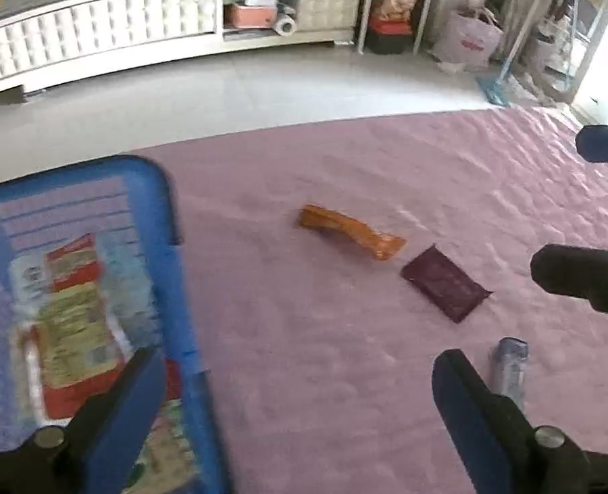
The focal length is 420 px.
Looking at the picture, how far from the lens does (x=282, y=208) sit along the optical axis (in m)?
0.429

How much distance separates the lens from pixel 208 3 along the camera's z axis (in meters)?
1.328

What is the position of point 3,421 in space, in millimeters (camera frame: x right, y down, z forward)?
(-217, 128, 222)

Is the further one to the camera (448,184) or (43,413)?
(448,184)

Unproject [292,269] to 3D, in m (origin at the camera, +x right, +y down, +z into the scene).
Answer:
(-0.011, 0.021, 0.381)

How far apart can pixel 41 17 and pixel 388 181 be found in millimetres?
1408

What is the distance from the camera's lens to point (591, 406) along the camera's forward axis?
11.98 inches

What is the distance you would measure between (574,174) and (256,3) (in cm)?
135.0

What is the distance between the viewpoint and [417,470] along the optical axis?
0.271m

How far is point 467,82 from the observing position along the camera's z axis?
5.344 ft

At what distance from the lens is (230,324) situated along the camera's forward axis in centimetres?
33.8

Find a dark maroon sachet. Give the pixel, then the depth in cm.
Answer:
(446,284), 38.3 cm

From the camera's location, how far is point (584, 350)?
344 millimetres

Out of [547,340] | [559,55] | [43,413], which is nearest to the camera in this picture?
[43,413]

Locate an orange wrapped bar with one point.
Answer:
[354,228]

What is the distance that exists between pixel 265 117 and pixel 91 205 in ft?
3.607

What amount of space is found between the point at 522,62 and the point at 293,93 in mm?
1271

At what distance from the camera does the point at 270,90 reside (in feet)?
4.640

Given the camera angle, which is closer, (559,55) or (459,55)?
(459,55)

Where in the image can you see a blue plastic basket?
[153, 219]
